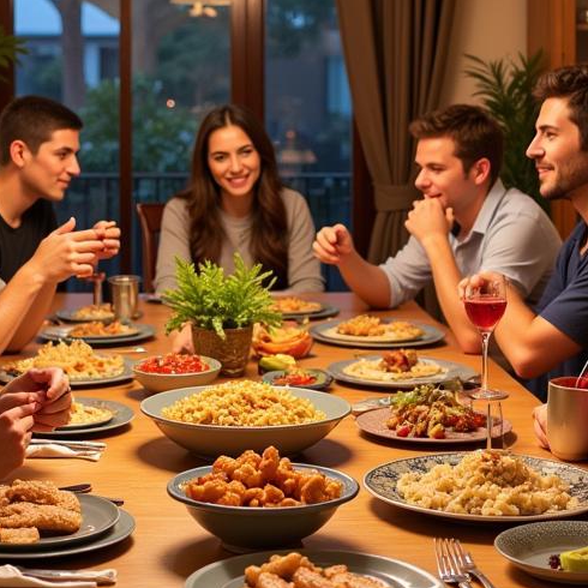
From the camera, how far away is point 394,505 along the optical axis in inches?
69.4

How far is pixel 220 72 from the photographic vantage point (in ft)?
19.0

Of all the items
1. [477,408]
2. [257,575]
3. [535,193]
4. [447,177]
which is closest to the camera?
[257,575]

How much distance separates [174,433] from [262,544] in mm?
400

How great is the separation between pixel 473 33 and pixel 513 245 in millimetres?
2470

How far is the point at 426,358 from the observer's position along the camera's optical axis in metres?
2.81

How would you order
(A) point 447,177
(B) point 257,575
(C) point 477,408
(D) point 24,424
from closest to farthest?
(B) point 257,575 < (D) point 24,424 < (C) point 477,408 < (A) point 447,177

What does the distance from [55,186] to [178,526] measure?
2.11 m

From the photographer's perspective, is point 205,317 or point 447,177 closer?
point 205,317

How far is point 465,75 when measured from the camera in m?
5.60

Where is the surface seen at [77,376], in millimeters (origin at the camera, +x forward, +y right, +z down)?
(2586, -419, 158)

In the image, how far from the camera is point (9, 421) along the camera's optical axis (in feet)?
5.68

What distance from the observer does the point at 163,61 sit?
5.76m

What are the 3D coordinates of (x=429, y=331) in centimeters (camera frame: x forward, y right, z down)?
(321, 32, 9)

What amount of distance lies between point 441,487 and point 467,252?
6.27ft

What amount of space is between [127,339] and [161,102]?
9.28ft

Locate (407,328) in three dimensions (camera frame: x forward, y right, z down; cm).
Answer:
(316, 27, 8)

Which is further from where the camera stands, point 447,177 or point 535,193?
point 535,193

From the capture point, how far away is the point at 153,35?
5732 millimetres

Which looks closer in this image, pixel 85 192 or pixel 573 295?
pixel 573 295

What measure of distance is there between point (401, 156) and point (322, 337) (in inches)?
101

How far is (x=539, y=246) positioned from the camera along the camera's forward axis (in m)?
3.38

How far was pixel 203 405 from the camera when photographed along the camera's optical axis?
2.02 m
